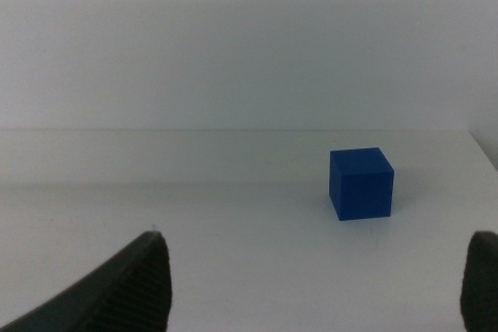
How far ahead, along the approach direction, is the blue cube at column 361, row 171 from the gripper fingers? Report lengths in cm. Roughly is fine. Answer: 30 cm
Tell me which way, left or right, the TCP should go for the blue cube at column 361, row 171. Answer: Right
